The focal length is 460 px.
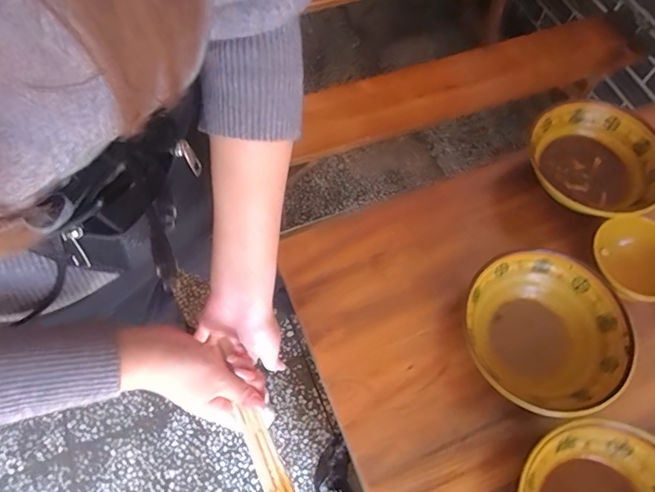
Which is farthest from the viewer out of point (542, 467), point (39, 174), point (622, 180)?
point (622, 180)

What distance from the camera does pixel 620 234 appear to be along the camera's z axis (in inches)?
23.34

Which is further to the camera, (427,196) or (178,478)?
(178,478)

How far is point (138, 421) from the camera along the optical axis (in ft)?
4.004

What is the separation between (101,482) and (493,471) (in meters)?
1.055

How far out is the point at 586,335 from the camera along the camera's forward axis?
53.9 centimetres

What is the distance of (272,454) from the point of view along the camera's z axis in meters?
0.411

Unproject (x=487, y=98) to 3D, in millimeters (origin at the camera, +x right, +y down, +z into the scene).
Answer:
(408, -376, 1168)

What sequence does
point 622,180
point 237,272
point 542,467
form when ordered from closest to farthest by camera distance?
point 237,272 → point 542,467 → point 622,180

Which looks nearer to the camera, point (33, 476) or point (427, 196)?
point (427, 196)

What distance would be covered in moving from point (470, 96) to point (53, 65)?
1.127 meters

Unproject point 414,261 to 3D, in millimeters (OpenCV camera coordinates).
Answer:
(118, 22, 624)

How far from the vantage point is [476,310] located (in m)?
0.561

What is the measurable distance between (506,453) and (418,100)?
2.759ft

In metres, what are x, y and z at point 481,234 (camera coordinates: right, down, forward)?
(0.227, -0.018, 0.677)

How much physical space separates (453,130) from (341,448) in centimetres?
114.9

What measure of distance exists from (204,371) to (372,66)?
1.679m

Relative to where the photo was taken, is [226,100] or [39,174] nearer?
[39,174]

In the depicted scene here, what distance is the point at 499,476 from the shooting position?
0.515m

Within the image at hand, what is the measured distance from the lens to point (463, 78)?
3.959ft

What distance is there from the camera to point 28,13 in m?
0.184

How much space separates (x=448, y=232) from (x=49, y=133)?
0.532 m

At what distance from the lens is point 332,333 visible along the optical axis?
580 mm
